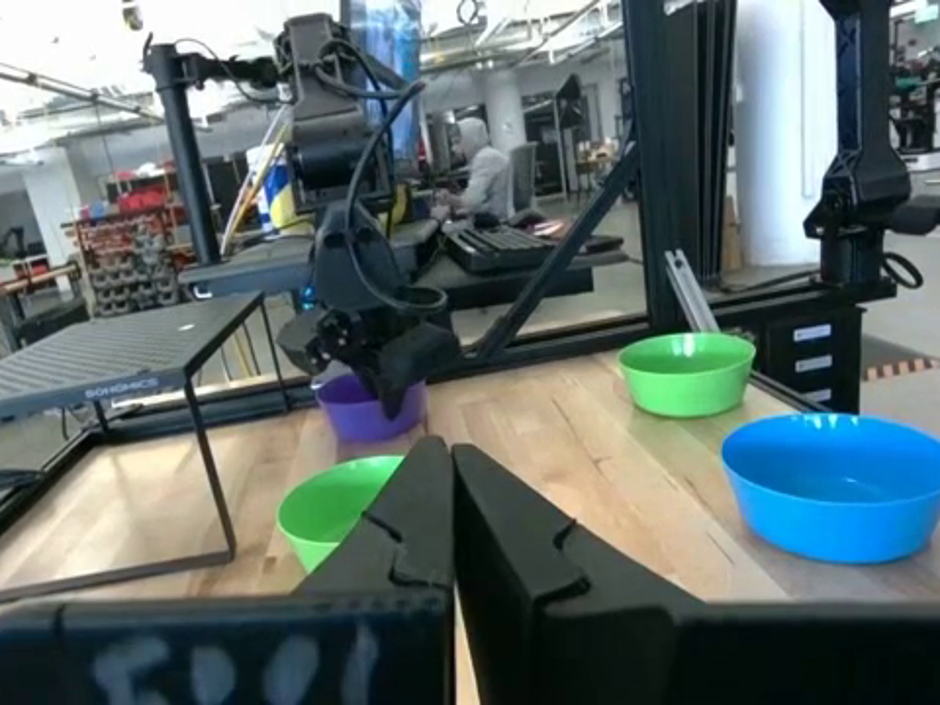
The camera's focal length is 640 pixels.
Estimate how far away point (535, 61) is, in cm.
381.4
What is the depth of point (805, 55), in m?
2.934
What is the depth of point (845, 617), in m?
0.036
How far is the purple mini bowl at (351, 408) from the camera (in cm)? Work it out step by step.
Physical size ~ 10.1 cm
Opposite edges: (320, 405), (421, 415)
Apparent size = sqrt((421 - 320)**2 + (415 - 405)**2) = 101 px
Distance from the camera = focal length * physical size / apparent size = 640 * 10.1 / 101 = 64.0 cm
